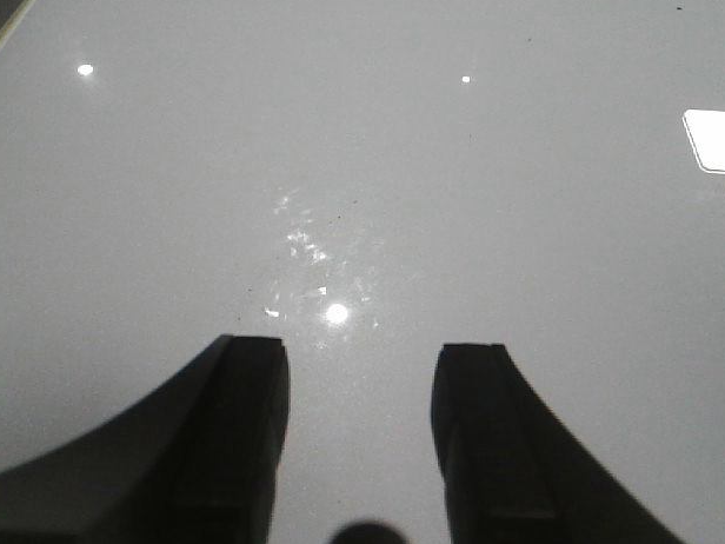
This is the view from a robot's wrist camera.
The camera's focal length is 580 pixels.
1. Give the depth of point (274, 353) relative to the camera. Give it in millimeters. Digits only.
111
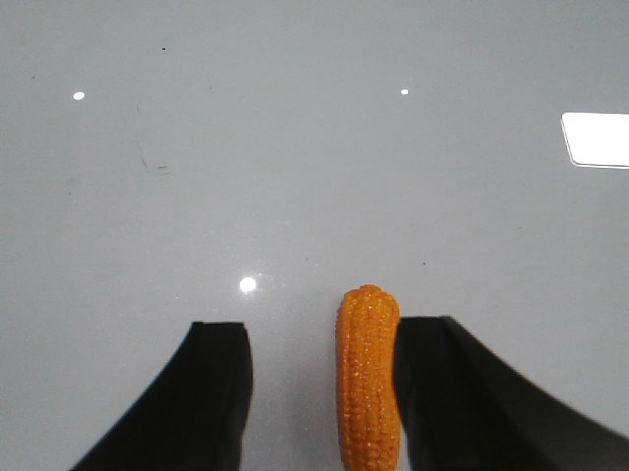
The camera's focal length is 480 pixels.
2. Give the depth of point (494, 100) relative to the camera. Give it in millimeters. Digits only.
530
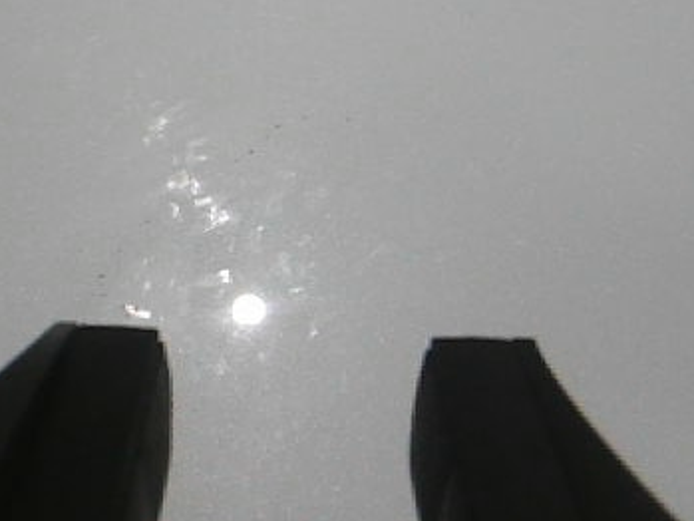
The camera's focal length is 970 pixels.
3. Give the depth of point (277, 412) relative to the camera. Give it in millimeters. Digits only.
335
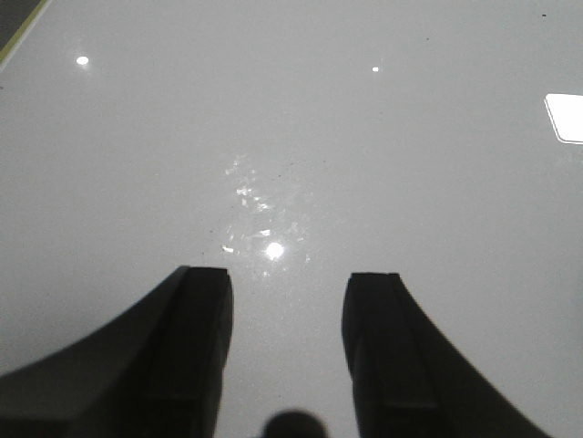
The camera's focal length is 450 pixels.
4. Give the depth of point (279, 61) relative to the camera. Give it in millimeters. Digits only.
504
